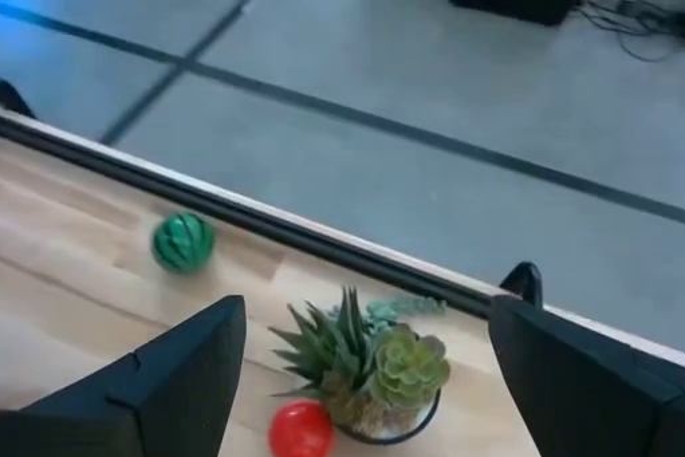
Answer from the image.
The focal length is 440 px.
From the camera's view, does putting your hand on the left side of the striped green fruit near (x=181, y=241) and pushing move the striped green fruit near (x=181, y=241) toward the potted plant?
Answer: yes
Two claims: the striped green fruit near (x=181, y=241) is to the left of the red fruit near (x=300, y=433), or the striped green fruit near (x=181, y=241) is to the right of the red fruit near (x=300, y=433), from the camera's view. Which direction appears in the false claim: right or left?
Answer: right
